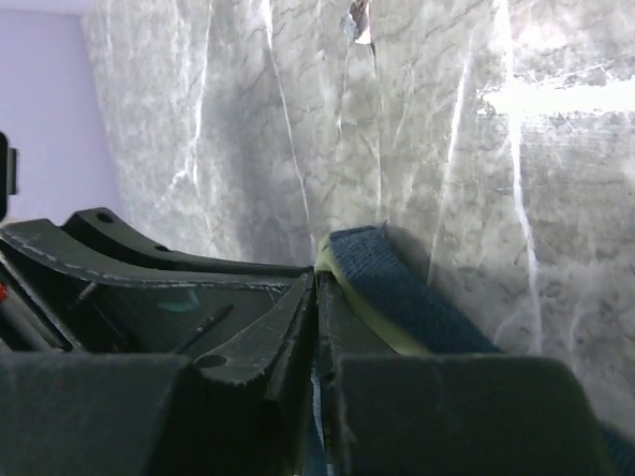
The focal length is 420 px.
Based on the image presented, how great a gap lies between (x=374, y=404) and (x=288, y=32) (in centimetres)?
15.6

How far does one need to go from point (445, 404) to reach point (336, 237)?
0.356 ft

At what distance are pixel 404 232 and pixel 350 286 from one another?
0.024 meters

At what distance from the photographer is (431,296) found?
12.6 cm

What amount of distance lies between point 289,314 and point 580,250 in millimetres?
67

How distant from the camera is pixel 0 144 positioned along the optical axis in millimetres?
182

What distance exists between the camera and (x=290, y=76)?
0.538 ft

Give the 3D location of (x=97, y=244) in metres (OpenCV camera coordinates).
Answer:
(-0.094, 0.003, 0.183)

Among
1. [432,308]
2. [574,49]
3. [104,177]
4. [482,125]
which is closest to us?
[574,49]

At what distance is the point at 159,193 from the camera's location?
38.5 centimetres

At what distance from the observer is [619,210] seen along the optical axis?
80 mm

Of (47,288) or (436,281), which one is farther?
(47,288)

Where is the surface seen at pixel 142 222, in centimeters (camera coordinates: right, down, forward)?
(-19.7, -1.8, 47.9)

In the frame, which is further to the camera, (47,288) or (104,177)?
(104,177)

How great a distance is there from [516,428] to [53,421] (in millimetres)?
34

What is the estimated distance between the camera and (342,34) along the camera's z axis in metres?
0.133

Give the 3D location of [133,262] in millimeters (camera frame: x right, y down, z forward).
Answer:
(-78, 10, 181)

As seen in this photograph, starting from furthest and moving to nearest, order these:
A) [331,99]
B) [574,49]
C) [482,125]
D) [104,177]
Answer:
[104,177] > [331,99] > [482,125] > [574,49]

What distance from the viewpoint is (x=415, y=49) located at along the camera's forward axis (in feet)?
0.364

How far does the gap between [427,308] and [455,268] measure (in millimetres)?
15

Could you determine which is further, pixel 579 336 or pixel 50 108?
pixel 50 108

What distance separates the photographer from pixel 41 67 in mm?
521

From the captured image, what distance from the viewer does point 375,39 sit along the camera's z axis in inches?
4.79
